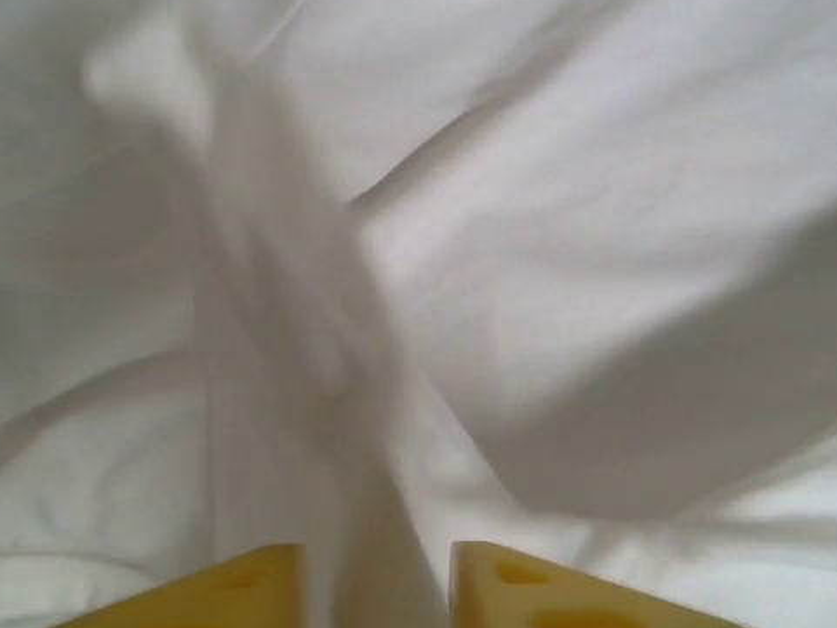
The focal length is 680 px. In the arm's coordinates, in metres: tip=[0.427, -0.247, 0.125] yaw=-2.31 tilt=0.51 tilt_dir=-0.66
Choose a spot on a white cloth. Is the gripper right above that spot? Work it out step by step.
White cloth: pixel (484, 223)
Where the gripper would land: (393, 471)
Gap right in the image ≈ 0.027 m
Gap up in the image ≈ 0.070 m
Image right, in the arm's axes = (cos(yaw), sin(yaw)) = (cos(-2.31), sin(-2.31)) = (-0.674, -0.739)
Image up, in the arm's axes = (-sin(yaw), cos(yaw)) = (0.739, -0.674)
Move = gap right × image right + gap up × image up = 0.027 × (-0.674, -0.739) + 0.070 × (0.739, -0.674) = (0.034, -0.067) m
Goal = tip + move = (0.427, -0.247) + (0.034, -0.067) = (0.461, -0.314) m
Length of the move = √(0.034² + (-0.067)²) = 0.075 m
Lined up (within 0.02 m)? 0.075 ≥ 0.02, so no
